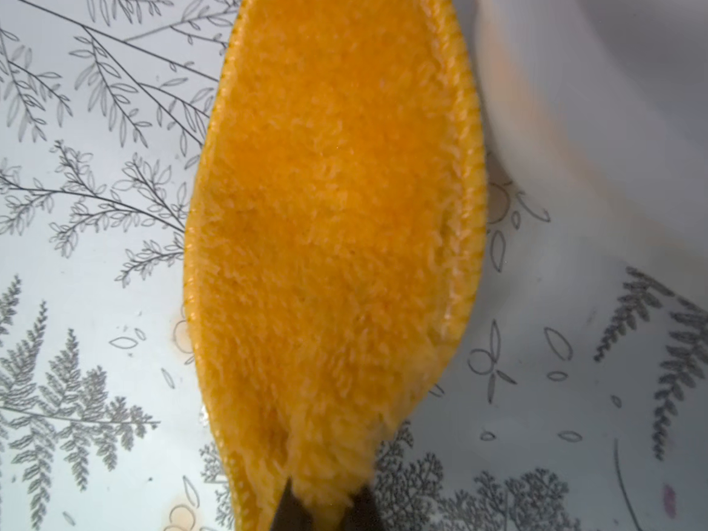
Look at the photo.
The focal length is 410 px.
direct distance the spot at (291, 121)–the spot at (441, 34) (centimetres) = 4
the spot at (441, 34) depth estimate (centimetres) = 9
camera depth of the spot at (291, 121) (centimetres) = 10
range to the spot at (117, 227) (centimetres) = 12
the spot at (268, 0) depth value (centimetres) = 10
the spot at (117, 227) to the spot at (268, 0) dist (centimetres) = 8
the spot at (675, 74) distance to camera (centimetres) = 11
